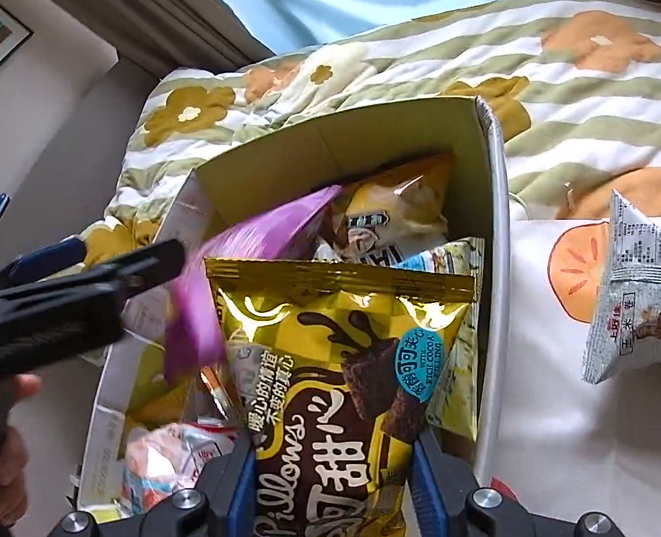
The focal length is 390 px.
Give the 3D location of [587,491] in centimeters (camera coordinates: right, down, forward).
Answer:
(15.3, 12.3, 15.7)

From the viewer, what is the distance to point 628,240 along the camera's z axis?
0.16m

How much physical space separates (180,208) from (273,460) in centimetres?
26.9

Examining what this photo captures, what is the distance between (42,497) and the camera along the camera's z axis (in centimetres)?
77.3

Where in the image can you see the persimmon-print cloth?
(645, 497)

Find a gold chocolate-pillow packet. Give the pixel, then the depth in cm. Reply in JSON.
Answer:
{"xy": [332, 403], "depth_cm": 9.6}

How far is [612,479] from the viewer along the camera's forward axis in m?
0.15

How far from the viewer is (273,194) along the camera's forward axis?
30.7 cm

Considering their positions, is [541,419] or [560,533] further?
[541,419]

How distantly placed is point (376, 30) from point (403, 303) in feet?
3.40

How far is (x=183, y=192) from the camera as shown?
31.4 centimetres

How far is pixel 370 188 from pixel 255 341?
0.17 m

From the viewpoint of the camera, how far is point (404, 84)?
76.7 centimetres

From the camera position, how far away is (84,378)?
982 mm

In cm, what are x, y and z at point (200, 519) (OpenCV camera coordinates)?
(-2.8, 5.3, 6.5)

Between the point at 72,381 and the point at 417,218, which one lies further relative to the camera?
the point at 72,381

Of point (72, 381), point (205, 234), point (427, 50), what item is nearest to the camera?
point (205, 234)

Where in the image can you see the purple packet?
(270, 228)

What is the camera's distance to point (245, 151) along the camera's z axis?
11.33 inches

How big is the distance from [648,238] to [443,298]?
0.14m

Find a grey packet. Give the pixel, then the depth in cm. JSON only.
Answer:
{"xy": [651, 303], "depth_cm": 14.0}
